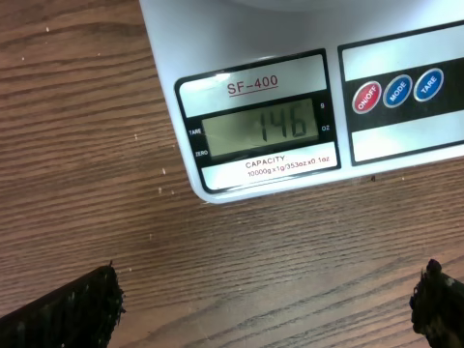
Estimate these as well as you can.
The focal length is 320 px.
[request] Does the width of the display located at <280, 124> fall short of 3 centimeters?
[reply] Yes.
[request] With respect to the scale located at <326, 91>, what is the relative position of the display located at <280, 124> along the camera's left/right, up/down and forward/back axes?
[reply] Left: 2.0 centimeters, down: 1.4 centimeters, forward: 0.4 centimeters.
